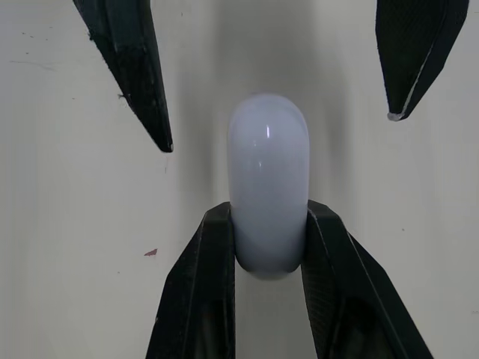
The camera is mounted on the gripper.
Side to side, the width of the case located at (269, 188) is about 2 centimeters.
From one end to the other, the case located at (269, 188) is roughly 5 centimeters.
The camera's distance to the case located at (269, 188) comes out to 7 centimeters.
